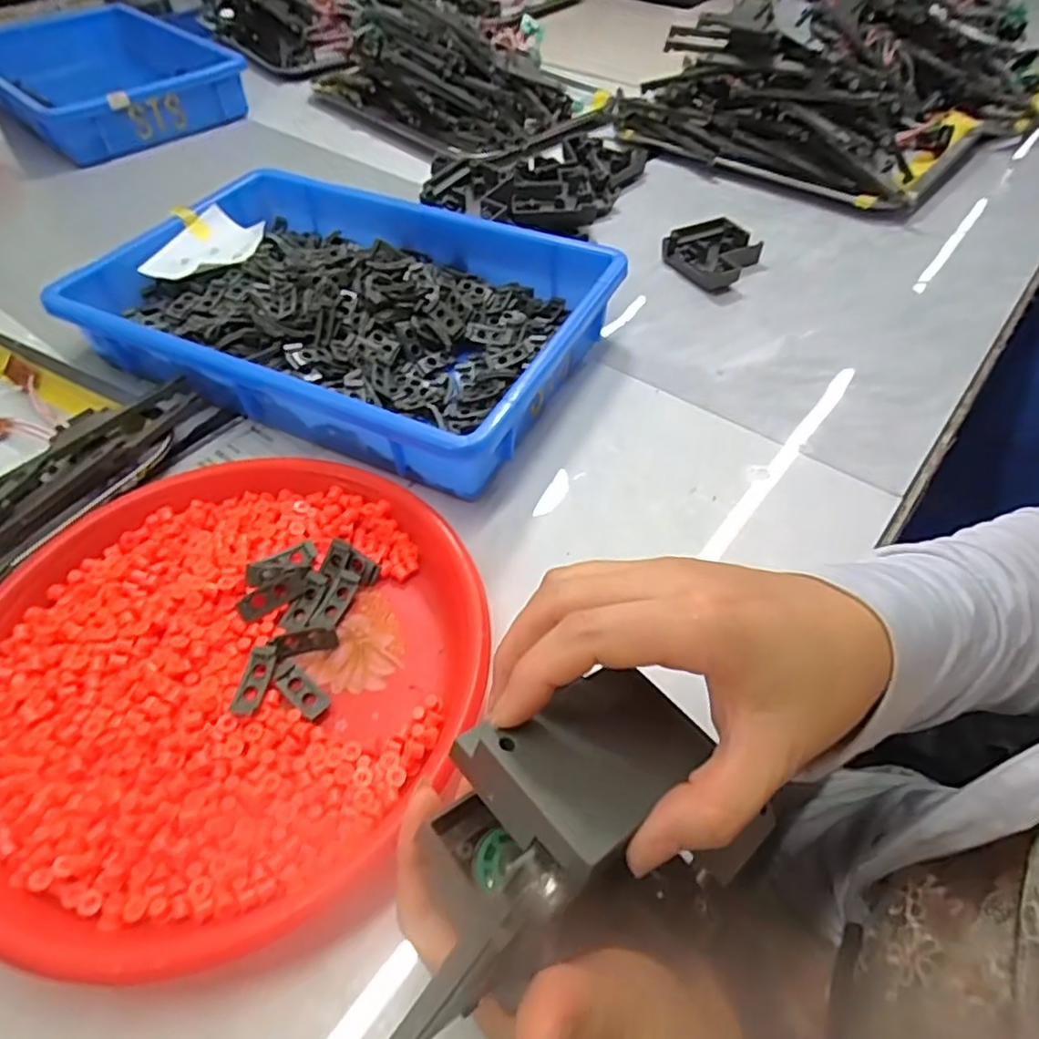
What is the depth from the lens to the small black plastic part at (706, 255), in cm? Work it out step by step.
Edge pixels: (673, 230), (738, 279)
True size across the line of sight ≈ 7.4 cm
Size in pixels = sqrt((738 - 673)^2 + (279 - 230)^2) = 81 px
Focal length ≈ 640 px
Distance from the camera = focal length * true size / size in pixels = 640 * 7.4 / 81 = 58.5 cm
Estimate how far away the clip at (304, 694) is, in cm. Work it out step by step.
Edge pixels: (278, 666), (324, 714)
True size across the line of sight ≈ 3.3 cm
Size in pixels = sqrt((324 - 278)^2 + (714 - 666)^2) = 66 px
Distance from the camera = focal length * true size / size in pixels = 640 * 3.3 / 66 = 32.0 cm
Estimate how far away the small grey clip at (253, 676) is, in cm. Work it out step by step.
Edge pixels: (269, 644), (242, 716)
True size across the line of sight ≈ 3.8 cm
Size in pixels = sqrt((269 - 242)^2 + (716 - 644)^2) = 77 px
Distance from the camera = focal length * true size / size in pixels = 640 * 3.8 / 77 = 31.6 cm
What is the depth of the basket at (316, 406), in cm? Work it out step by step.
Edge pixels: (51, 285), (511, 458)
True size across the line of sight ≈ 37.6 cm
Size in pixels = sqrt((511 - 51)^2 + (458 - 285)^2) = 491 px
Distance from the camera = focal length * true size / size in pixels = 640 * 37.6 / 491 = 49.0 cm
